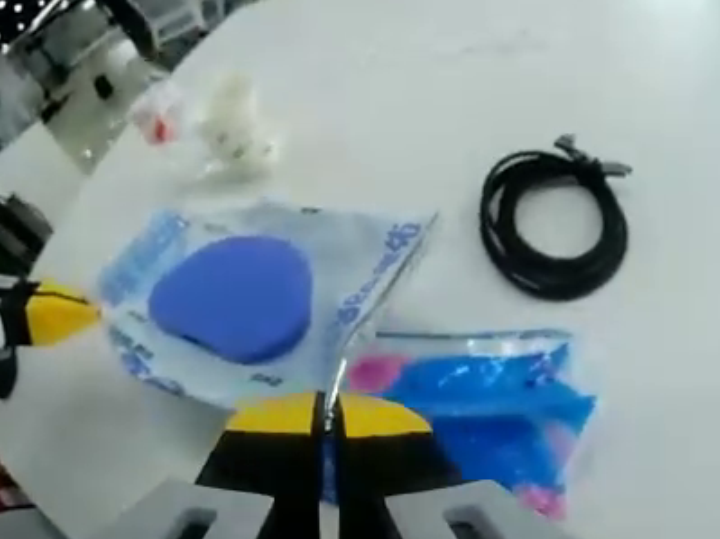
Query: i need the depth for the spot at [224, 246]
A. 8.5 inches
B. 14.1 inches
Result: A
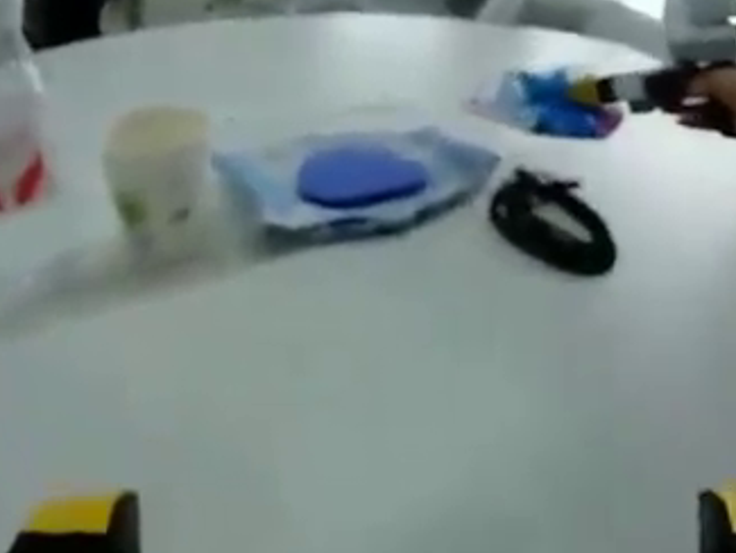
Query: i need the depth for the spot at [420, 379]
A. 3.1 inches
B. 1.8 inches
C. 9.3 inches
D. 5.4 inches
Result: C
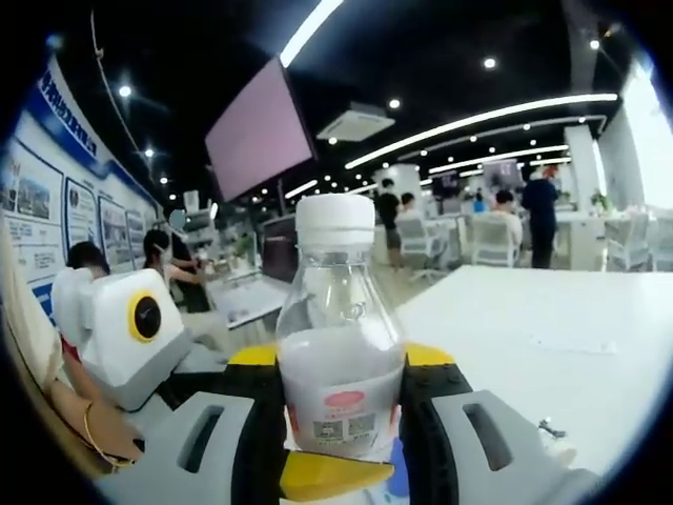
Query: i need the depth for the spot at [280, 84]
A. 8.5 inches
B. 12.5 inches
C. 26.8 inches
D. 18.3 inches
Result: D
